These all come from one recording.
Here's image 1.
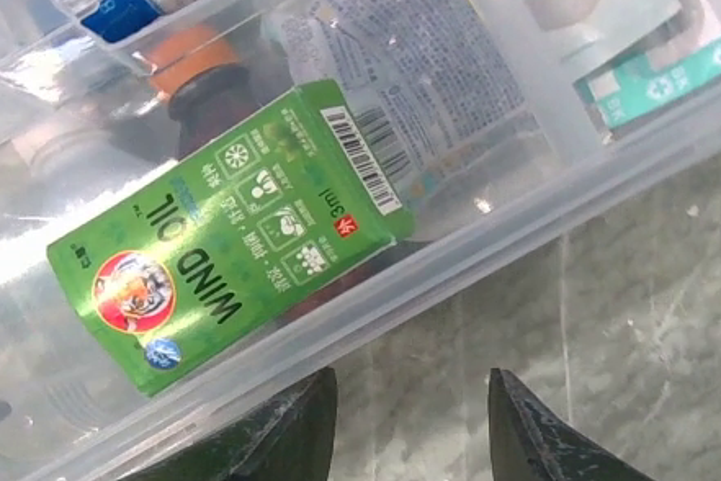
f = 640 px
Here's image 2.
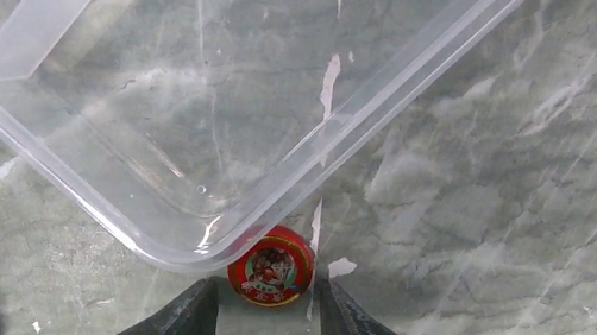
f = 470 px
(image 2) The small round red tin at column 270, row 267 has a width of 2.6 centimeters.
